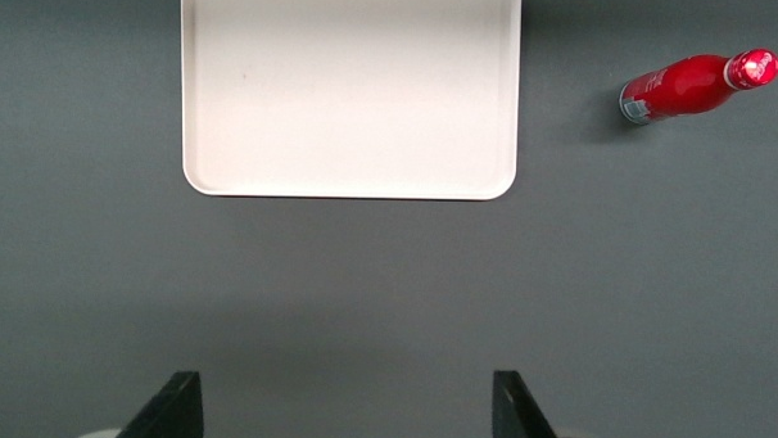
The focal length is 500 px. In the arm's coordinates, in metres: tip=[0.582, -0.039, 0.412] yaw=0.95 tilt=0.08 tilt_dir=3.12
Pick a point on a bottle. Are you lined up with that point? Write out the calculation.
Bottle: pixel (693, 86)
Going straight down, the gripper lands at: (382, 233)
Gap right in the image ≈ 0.274 m
Gap up in the image ≈ 0.137 m
Image right, in the arm's axes = (cos(yaw), sin(yaw)) = (cos(0.95), sin(0.95)) = (0.582, 0.813)
Image up, in the arm's axes = (-sin(yaw), cos(yaw)) = (-0.813, 0.582)
Move = gap right × image right + gap up × image up = 0.274 × (0.582, 0.813) + 0.137 × (-0.813, 0.582) = (0.048, 0.302) m
Target = tip + move = (0.582, -0.039) + (0.048, 0.302) = (0.630, 0.263) m
Length of the move = √(0.048² + 0.302²) = 0.306 m
Lined up (within 0.02 m)? 0.306 ≥ 0.02, so no
